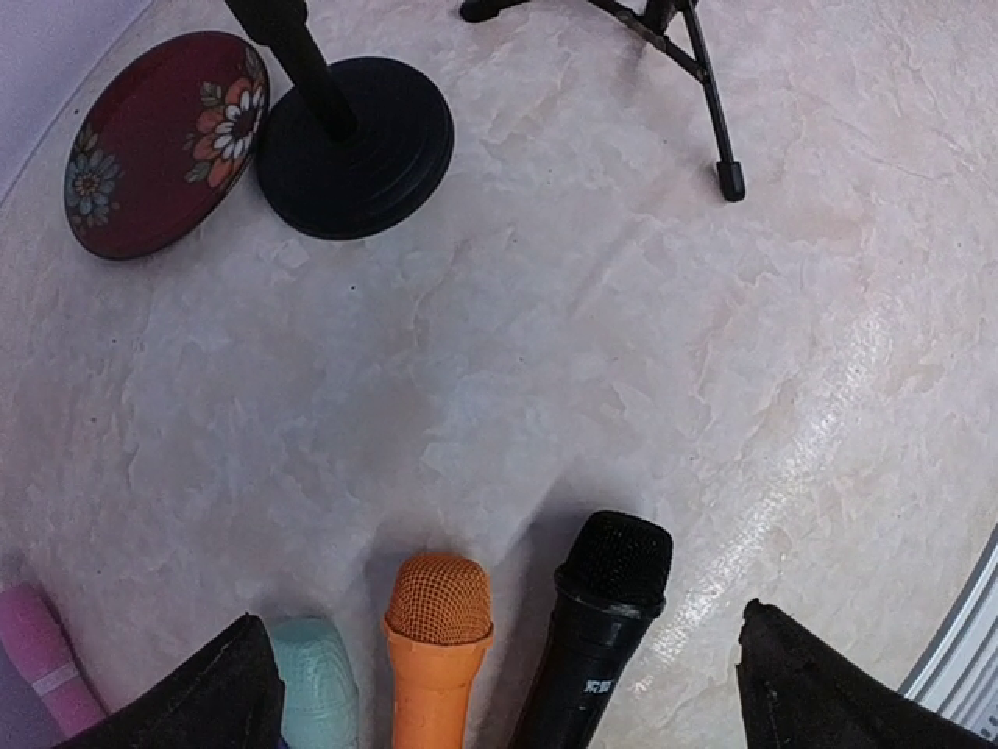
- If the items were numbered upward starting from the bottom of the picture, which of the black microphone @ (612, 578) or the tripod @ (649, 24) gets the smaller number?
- the black microphone
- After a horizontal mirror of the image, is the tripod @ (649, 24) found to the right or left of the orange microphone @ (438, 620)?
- left
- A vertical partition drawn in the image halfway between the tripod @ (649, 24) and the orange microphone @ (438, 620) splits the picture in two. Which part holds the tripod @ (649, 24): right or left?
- right
